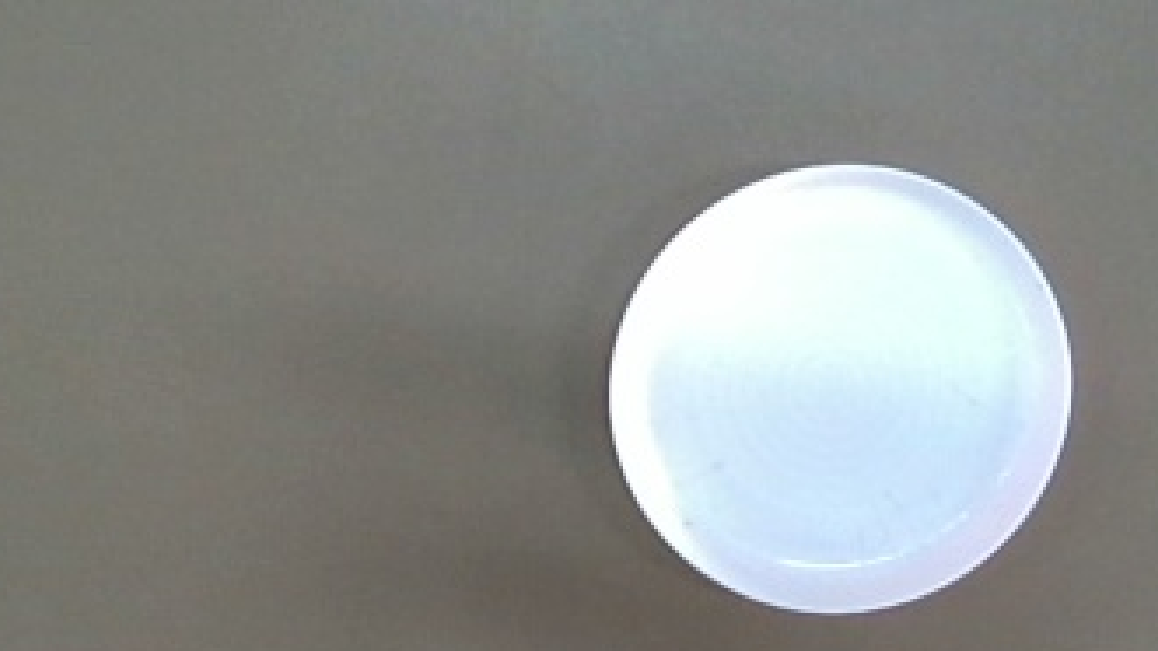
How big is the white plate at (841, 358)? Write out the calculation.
Real span ≈ 18.5 cm
Edges: (610, 388), (1068, 388)
Span in the image = 1068 - 610 = 458 px
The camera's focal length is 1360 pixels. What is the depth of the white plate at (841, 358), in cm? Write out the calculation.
Depth = focal length * real span / span in the image = 1360 * 18.5 / 458 = 54.9 cm
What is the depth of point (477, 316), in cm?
57.0
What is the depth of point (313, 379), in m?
0.580
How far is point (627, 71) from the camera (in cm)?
54.4
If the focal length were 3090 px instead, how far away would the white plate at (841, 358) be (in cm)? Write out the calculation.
Depth = focal length * real span / span in the image = 3090 * 18.5 / 458 = 124.8 cm
